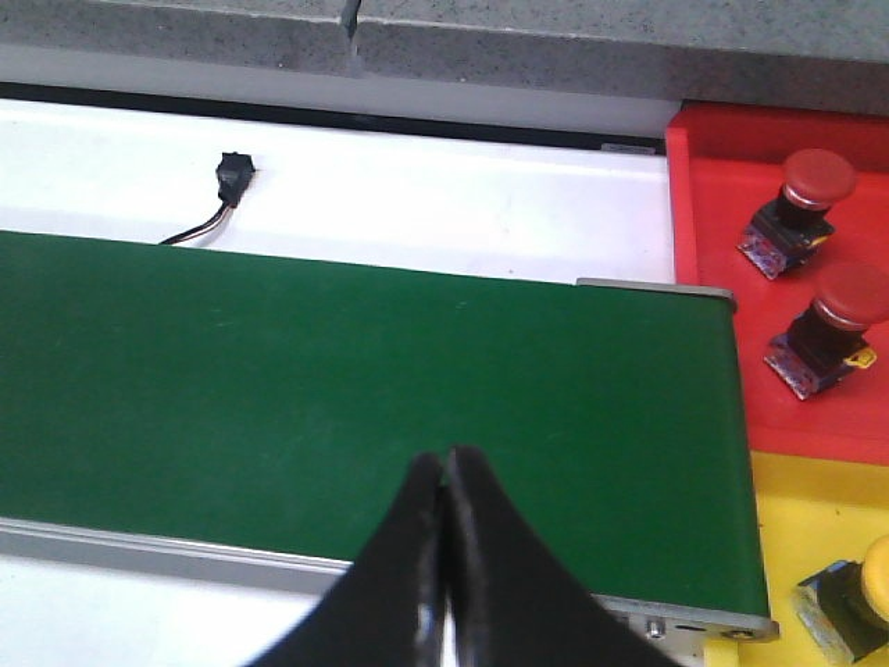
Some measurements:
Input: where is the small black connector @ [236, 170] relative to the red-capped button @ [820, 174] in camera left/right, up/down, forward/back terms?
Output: left 34.6 cm, up 2.3 cm and forward 9.6 cm
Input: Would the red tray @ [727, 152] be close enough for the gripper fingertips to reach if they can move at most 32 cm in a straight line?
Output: no
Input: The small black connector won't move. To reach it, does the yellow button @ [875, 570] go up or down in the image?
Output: up
